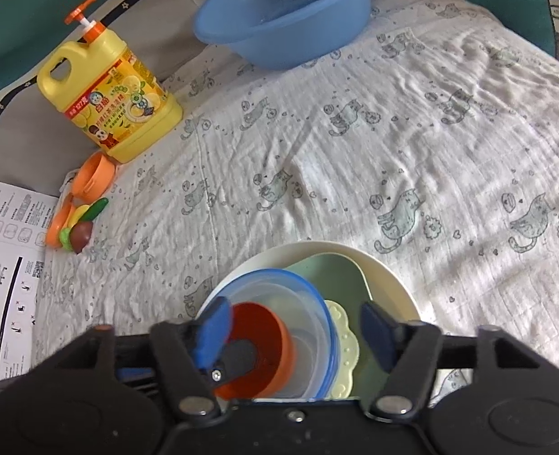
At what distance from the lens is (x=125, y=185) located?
19.15 inches

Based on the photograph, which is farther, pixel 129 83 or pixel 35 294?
pixel 35 294

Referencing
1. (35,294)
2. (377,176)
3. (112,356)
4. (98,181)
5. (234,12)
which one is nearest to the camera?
(112,356)

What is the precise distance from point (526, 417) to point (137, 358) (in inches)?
3.76

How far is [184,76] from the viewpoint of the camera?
0.53 metres

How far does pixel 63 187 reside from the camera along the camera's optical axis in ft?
2.12

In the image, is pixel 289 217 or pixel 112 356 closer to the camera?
pixel 112 356

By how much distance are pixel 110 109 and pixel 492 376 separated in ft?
1.76

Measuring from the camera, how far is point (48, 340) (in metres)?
0.42

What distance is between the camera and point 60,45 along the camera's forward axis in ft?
1.67

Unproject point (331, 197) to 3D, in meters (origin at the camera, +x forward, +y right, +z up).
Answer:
(0.281, 0.044, 0.025)

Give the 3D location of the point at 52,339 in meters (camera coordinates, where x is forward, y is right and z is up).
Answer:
(0.415, -0.354, -0.172)

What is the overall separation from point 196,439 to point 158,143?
0.50m

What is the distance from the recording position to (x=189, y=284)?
31.6 cm

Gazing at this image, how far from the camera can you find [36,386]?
0.05m

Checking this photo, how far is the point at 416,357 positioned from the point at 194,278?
27.3cm

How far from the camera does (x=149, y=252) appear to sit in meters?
0.38

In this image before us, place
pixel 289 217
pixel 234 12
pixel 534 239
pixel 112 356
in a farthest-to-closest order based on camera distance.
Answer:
pixel 234 12
pixel 289 217
pixel 534 239
pixel 112 356

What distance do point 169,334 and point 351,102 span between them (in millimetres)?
307

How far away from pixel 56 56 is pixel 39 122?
0.977 ft

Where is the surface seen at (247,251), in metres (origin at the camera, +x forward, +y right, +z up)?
(0.301, -0.029, -0.021)

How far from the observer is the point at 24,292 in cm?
54.7

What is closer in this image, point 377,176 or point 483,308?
point 483,308
